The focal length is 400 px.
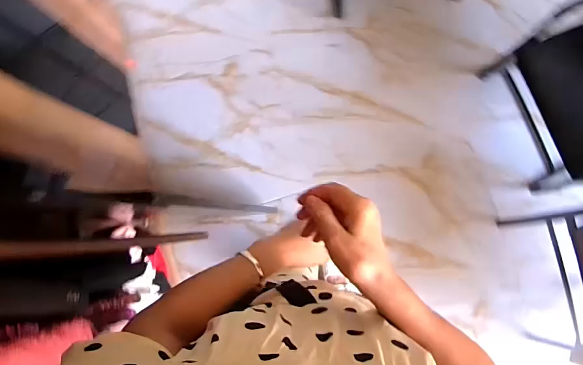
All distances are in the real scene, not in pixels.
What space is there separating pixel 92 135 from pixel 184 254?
587mm

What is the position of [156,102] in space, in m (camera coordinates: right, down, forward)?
(-0.578, -0.324, 1.605)

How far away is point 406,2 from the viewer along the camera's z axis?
1483 millimetres

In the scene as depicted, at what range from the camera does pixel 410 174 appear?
145.3cm

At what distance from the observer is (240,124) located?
154.1cm

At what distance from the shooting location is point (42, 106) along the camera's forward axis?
123.3 cm

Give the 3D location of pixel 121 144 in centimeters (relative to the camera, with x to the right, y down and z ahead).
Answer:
(-68.6, -12.9, 150.0)

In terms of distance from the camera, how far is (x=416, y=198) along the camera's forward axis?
1.454m

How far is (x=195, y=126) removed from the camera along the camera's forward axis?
1573 mm

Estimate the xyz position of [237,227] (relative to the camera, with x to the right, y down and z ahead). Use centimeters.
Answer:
(-21.1, 17.6, 154.4)

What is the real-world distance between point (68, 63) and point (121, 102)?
27.8cm

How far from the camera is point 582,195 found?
3.970ft

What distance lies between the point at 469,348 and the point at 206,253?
1264 mm

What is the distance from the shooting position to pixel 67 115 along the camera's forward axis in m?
1.319

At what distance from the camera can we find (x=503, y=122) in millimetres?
1395

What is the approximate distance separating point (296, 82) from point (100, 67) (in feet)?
2.498
